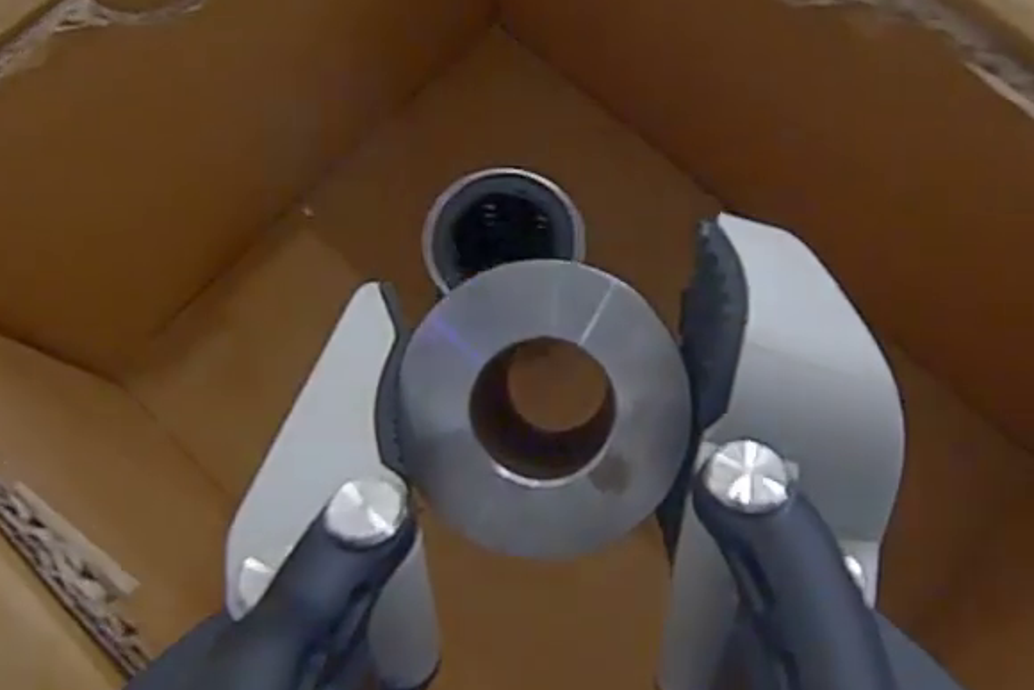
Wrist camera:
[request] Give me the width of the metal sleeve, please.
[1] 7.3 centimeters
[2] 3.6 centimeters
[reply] 2
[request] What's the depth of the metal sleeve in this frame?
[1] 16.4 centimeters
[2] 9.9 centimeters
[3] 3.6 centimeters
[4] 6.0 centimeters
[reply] 2
